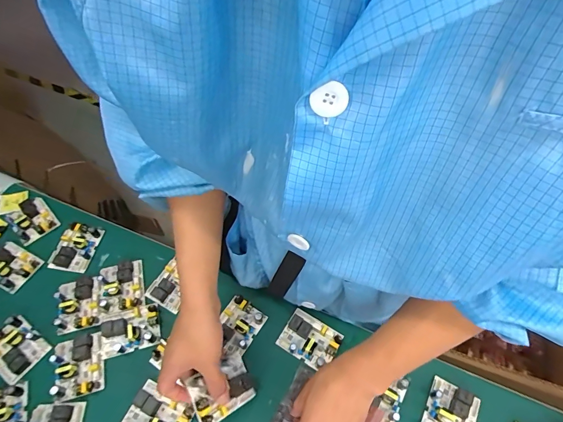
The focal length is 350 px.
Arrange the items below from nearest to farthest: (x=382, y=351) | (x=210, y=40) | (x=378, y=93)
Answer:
(x=378, y=93) → (x=210, y=40) → (x=382, y=351)

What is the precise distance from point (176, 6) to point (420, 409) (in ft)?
1.739

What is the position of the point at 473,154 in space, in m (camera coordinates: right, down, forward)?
(0.113, -0.033, 0.205)

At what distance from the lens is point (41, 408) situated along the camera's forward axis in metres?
0.472

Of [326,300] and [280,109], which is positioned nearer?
[280,109]

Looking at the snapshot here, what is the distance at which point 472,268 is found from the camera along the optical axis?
227 mm

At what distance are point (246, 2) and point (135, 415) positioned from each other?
0.499 m

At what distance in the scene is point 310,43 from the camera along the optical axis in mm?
170

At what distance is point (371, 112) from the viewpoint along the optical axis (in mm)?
181

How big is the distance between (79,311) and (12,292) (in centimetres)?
12.4

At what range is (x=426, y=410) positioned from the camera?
1.541 feet

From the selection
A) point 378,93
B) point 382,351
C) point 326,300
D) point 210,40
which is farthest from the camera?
point 326,300

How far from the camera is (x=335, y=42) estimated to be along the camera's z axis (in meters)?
0.168

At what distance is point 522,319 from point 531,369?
0.655 meters

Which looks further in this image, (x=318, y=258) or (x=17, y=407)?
(x=17, y=407)

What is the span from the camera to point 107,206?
1.055 metres

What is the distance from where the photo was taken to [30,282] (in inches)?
22.75

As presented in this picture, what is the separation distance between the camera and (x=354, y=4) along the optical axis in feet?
0.533

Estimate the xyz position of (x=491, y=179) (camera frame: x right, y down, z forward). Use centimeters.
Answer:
(12.1, -1.8, 20.1)

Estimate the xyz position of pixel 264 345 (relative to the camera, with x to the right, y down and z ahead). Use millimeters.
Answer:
(-24, 198, 517)

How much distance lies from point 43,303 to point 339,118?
1.904 ft

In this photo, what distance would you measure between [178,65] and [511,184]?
0.197 m
